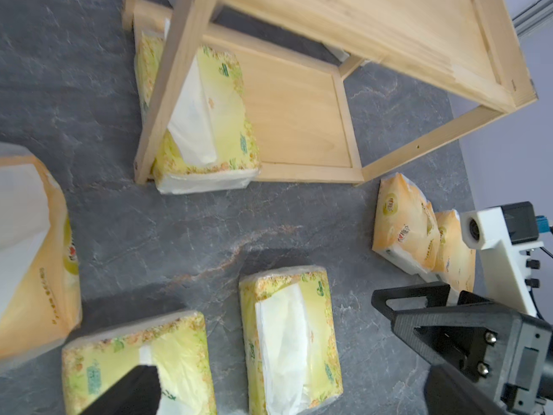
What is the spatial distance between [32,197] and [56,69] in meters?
0.133

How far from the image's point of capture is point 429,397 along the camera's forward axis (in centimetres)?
8.9

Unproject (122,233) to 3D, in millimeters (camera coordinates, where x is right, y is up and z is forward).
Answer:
(-141, -23, 265)

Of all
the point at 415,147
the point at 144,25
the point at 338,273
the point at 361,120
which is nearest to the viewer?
the point at 144,25

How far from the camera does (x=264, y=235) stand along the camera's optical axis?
341 millimetres

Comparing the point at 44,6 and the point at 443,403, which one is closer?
the point at 443,403

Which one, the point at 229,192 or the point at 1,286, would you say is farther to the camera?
the point at 229,192

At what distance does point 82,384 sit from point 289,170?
10.58 inches

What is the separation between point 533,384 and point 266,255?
0.248 m

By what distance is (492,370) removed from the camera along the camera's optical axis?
0.178 meters

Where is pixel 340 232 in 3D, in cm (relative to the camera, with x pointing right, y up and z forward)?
(9.3, -3.5, 40.6)

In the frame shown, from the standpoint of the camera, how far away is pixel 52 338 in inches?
7.61

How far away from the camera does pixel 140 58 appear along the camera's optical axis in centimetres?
25.8

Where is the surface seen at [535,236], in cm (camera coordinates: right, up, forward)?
(19.5, -2.0, 20.5)

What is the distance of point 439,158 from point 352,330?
1.439 feet

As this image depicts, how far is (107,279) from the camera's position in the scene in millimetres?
250

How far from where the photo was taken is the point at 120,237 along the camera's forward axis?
263 mm

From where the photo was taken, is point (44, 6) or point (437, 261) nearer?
point (44, 6)

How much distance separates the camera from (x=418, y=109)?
62.4 centimetres

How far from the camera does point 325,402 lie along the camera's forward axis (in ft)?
0.928

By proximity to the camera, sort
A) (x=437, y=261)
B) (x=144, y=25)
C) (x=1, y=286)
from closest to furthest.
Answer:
1. (x=1, y=286)
2. (x=144, y=25)
3. (x=437, y=261)

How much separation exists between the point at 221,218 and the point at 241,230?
1.05 inches

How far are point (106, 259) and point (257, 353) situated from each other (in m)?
0.158
